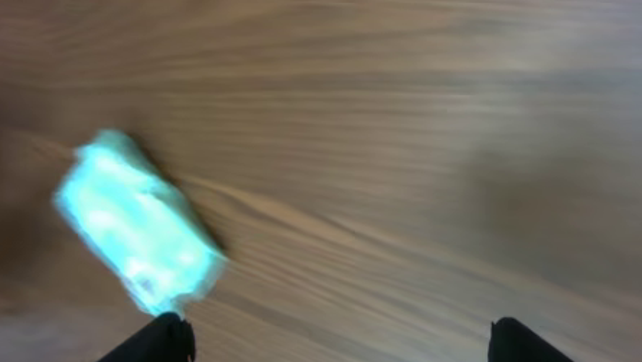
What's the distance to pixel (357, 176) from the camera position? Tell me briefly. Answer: Pixel (357, 176) is at a depth of 27.0 centimeters.
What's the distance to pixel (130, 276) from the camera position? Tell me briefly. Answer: Pixel (130, 276) is at a depth of 33.4 centimeters.
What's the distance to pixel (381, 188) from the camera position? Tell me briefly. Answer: Pixel (381, 188) is at a depth of 26.3 centimeters.
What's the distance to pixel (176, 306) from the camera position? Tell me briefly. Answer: Pixel (176, 306) is at a depth of 35.0 centimeters.
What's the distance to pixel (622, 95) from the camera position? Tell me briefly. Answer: Pixel (622, 95) is at a depth of 20.2 centimeters.
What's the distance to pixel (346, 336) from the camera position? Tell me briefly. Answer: Pixel (346, 336) is at a depth of 28.6 centimeters.
